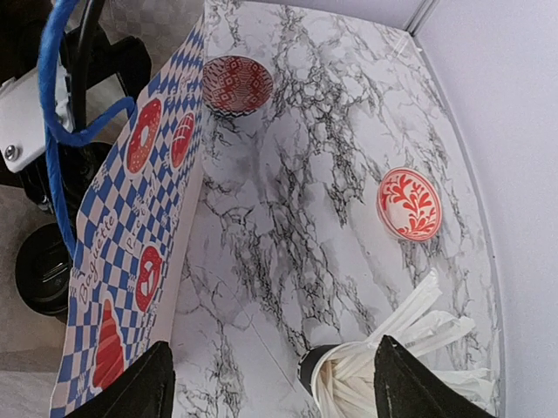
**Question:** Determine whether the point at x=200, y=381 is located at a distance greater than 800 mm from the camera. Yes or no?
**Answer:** no

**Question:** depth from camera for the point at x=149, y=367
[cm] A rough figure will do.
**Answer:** 7 cm

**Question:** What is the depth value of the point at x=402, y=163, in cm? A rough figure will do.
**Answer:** 50 cm

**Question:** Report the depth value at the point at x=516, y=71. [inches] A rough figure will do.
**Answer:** 16 in

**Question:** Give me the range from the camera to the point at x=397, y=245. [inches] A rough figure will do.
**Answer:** 17 in

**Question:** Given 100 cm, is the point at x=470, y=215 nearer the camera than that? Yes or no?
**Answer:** yes

